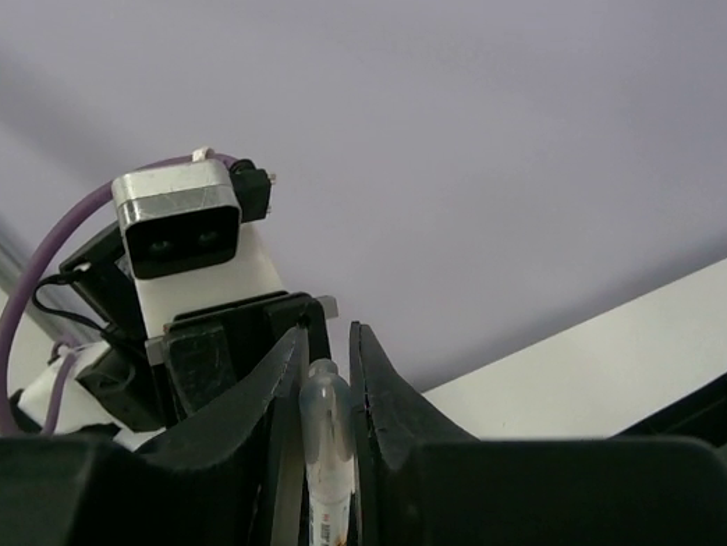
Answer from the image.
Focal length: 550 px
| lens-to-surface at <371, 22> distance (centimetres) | 54.1 |
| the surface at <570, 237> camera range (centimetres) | 66.6 |
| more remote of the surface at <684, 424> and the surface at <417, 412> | surface at <684, 424> |
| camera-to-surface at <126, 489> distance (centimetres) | 3.6 |
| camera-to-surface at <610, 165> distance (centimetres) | 62.3 |
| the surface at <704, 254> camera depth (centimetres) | 68.0 |
